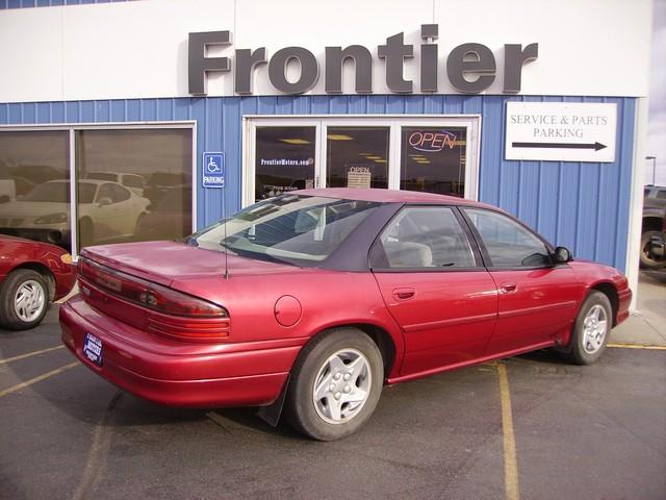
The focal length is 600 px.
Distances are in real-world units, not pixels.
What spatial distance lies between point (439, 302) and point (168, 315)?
1695 millimetres

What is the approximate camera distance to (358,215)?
152 inches

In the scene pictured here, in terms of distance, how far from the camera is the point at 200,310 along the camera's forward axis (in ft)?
9.77

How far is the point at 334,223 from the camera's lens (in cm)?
385

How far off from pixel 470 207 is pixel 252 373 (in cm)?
219

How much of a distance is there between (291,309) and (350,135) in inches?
219

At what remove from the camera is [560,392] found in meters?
4.52

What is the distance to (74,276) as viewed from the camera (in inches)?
257

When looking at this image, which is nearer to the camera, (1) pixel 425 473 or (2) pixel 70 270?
(1) pixel 425 473

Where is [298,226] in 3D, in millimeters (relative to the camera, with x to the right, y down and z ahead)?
(-231, -155, 3959)

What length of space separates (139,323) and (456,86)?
5.98 m

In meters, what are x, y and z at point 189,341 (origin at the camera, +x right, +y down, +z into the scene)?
(-0.72, 0.46, 2.99)

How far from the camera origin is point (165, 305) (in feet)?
9.98

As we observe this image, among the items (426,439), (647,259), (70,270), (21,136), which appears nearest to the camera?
(426,439)

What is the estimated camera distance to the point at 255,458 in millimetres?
3236

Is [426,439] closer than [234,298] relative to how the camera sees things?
No

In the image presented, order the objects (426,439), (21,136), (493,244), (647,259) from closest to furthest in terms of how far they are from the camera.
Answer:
1. (426,439)
2. (493,244)
3. (21,136)
4. (647,259)

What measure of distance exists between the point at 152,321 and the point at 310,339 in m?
0.84

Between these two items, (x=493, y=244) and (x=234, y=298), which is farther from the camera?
(x=493, y=244)

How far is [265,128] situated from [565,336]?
5.24 meters

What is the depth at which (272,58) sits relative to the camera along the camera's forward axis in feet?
27.1

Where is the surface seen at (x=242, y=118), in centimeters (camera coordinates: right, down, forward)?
(-129, -188, 852)

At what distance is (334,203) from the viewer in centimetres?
413
